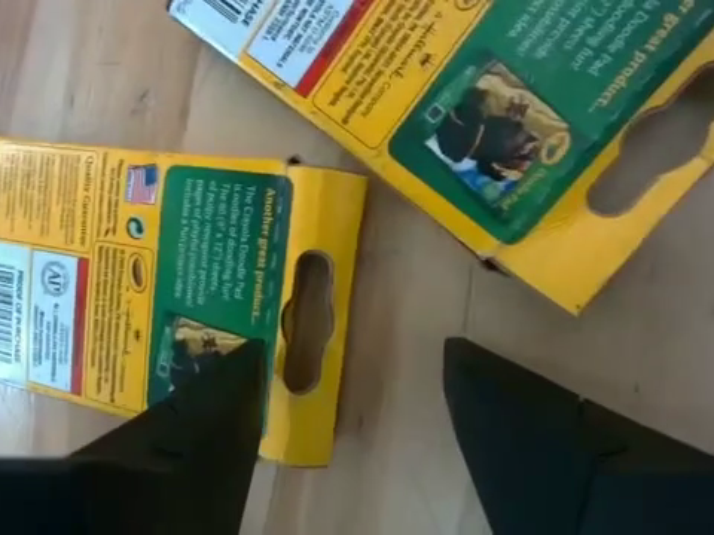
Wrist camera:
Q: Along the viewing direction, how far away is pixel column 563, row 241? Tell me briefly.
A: Its depth is about 8.9 cm.
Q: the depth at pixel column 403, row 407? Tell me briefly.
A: Estimated at 11.1 cm.
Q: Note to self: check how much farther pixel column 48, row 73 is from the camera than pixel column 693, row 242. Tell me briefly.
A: Looks like 3.7 cm.
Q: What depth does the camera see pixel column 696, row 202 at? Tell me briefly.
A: Pixel column 696, row 202 sits about 9.5 cm away.
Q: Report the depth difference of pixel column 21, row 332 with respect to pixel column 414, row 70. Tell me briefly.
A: 3.6 cm.
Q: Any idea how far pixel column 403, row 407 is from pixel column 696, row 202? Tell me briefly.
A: Approximately 7.0 cm.
